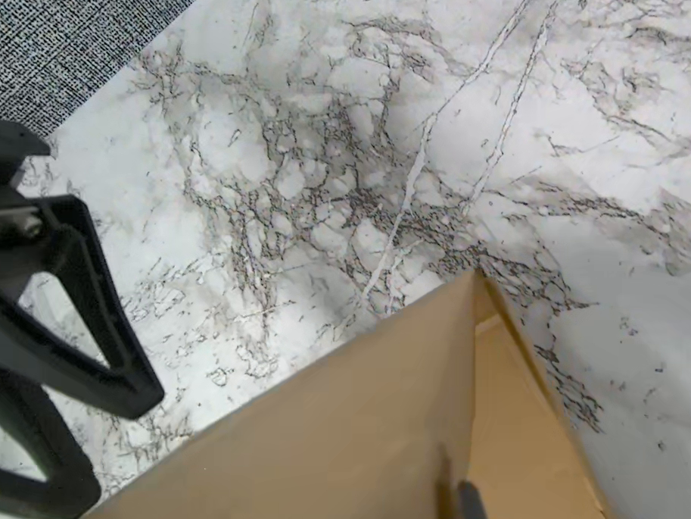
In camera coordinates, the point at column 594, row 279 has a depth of 9.9 inches.
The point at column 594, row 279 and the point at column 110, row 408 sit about 8.5 inches from each other.
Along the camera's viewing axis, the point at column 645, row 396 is 8.6 inches out.
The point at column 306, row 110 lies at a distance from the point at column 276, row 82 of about 2.1 inches.
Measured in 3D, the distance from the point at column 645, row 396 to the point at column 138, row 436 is 11.9 inches.
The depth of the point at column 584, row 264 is 10.1 inches.
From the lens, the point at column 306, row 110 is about 16.7 inches away.
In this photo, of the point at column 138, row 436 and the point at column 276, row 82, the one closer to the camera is the point at column 138, row 436.
